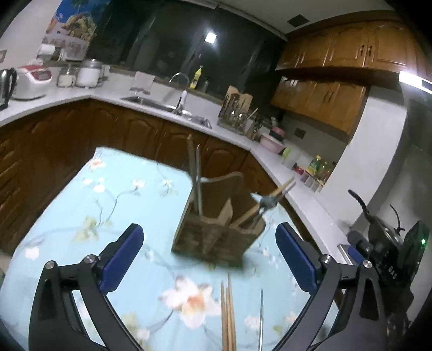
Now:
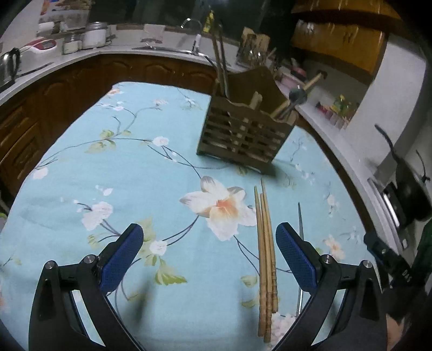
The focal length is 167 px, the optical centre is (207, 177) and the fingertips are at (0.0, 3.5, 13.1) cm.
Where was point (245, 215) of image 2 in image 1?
[211, 307]
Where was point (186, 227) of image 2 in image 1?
[163, 319]
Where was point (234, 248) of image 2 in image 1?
[201, 335]
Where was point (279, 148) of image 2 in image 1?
[245, 250]
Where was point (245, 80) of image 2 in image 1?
[218, 188]
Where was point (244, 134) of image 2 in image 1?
[214, 241]
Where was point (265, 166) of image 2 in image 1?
[232, 261]
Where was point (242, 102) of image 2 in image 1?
[213, 217]
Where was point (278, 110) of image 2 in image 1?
[248, 215]
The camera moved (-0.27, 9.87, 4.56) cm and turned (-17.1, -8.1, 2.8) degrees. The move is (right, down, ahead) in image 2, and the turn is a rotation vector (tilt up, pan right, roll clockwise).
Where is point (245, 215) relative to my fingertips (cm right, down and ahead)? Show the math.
Match in image 1: (211, 307)
Lens distortion: too large to triangulate
Estimated depth ≈ 23.9 cm
Right of the camera ≈ 5.6 cm
Down from the camera ≈ 5.6 cm
Offset = (right, down, depth) - fingertips = (5.6, 5.6, 23.9) - (0.0, 3.5, 13.1) = (5.6, 2.1, 10.8) cm
If I closed now, would that point be between the fingertips? no
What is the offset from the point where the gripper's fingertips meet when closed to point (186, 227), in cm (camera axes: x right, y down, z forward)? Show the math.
Match in image 1: (163, 319)
Lens distortion: too large to triangulate
Estimated depth ≈ 20.1 cm
Right of the camera ≈ -2.6 cm
Down from the camera ≈ 6.3 cm
Offset = (right, down, depth) - fingertips = (-2.6, 6.3, 20.1) - (0.0, 3.5, 13.1) = (-2.6, 2.8, 7.0) cm
If I closed now, would that point be between the fingertips? no
